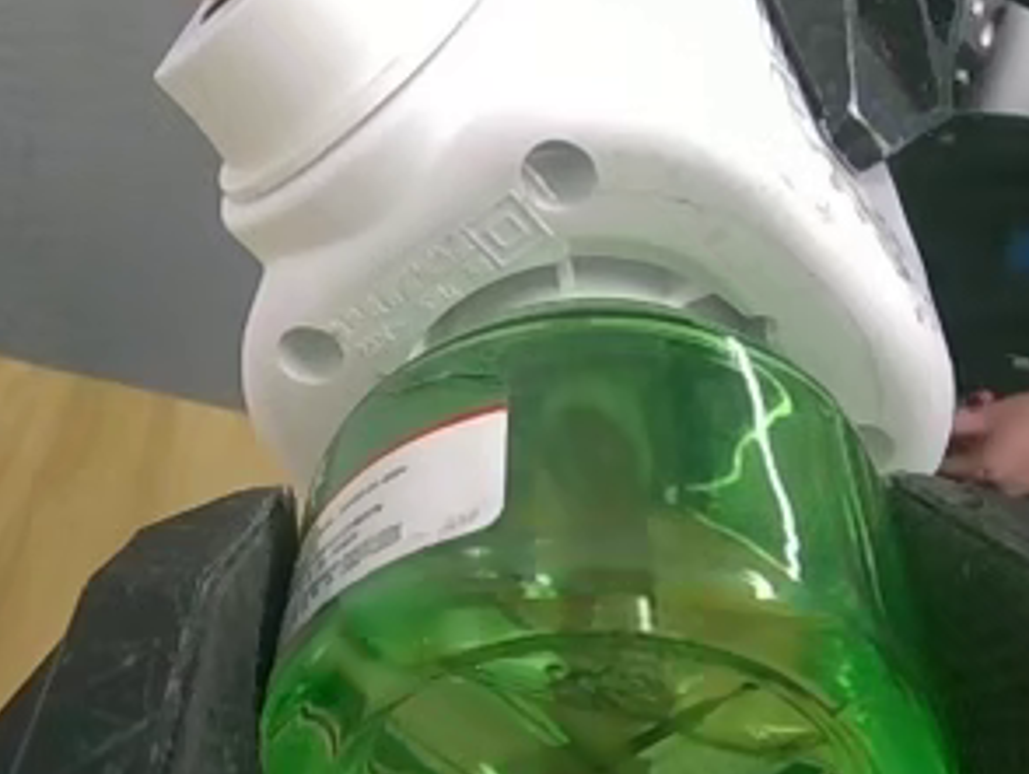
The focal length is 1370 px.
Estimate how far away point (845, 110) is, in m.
0.122
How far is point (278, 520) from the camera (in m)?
0.094
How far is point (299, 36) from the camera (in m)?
0.102
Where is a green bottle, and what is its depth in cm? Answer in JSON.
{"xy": [600, 730], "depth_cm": 8.3}
